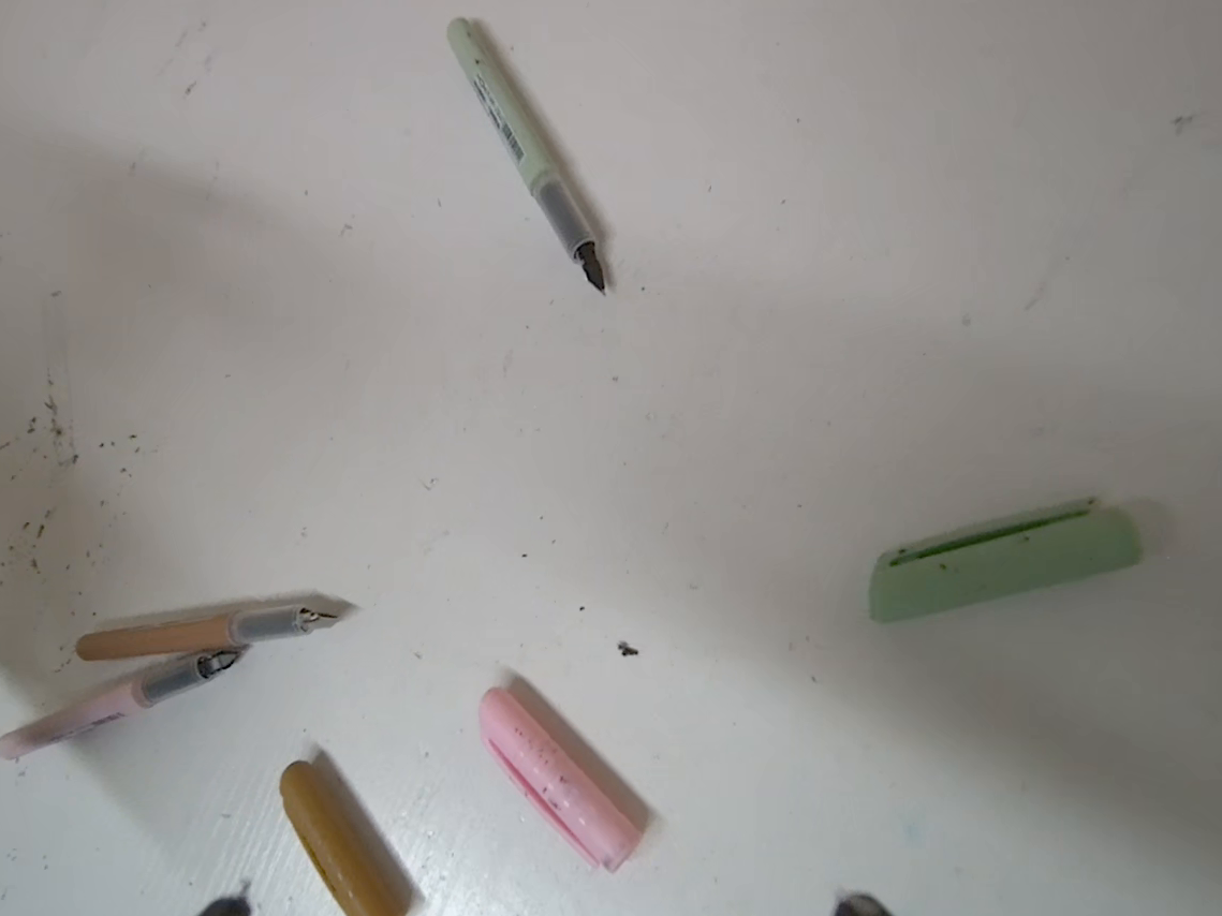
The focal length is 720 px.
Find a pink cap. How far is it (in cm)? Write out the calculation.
Position in the image: (546, 773)
Endpoints: (480, 707), (627, 856)
Apparent size = √((627 - 480)² + (856 - 707)²) = 209 px
True size ≈ 5.6 cm
Depth = focal length × true size / apparent size = 720 × 5.6 / 209 = 19.3 cm
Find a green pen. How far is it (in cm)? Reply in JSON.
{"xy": [510, 116], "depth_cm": 25.6}
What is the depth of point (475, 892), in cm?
21.6
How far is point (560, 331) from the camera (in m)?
0.24
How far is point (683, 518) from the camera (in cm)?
21.3
